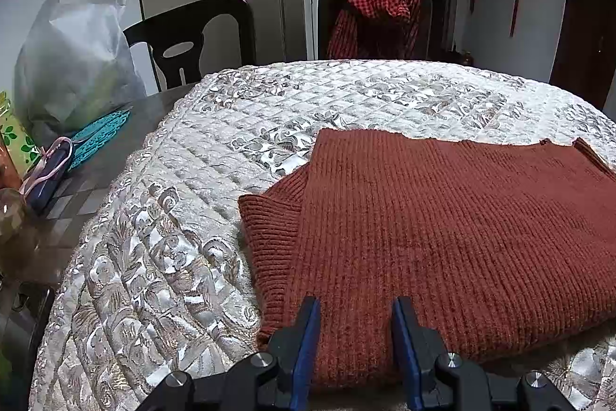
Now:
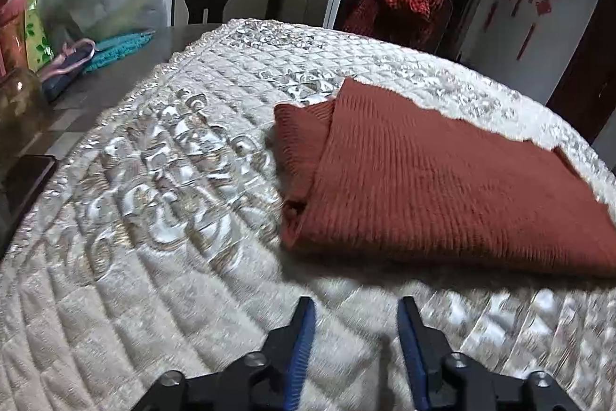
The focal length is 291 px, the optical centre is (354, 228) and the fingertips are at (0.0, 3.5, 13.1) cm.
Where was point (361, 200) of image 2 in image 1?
[340, 322]
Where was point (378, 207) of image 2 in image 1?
[361, 329]
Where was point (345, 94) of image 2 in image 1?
[319, 155]
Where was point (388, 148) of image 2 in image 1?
[372, 226]
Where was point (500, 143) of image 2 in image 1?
[511, 160]
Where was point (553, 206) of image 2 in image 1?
[582, 239]
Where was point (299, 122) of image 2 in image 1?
[264, 218]
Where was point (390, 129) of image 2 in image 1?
[374, 194]
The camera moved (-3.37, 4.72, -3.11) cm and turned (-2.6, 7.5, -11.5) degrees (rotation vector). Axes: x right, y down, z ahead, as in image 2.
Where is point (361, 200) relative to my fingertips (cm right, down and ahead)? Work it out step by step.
Match in image 1: (340, 322)
Lens distortion: small
Without the rotation = (340, 322) rotated by (2.6, -7.5, 11.5) degrees = (285, 301)
Parallax in y = 301 - 200 = 101 px
Pixels from centre = 301 - 228 = 73 px
Depth = (focal length * move down - pixels from centre * move ahead) / parallax = (291 * 4.72 - 73 * (-3.11)) / 101 = (1373.52 - (-227.03)) / 101 = 1600.55 / 101 = 15.8 cm
Right of the camera = (x - centre x) * depth / focal length = (361 - 354) * 15.8 / 291 = 0.4 cm
Down from the camera = (y - centre y) * depth / focal length = (200 - 228) * 15.8 / 291 = -1.5 cm
Offset = (right, down, depth) - fingertips = (0.4, -1.5, 15.8) - (0.0, 3.5, 13.1) = (0.4, -5.0, 2.7) cm
Between the fingers? no
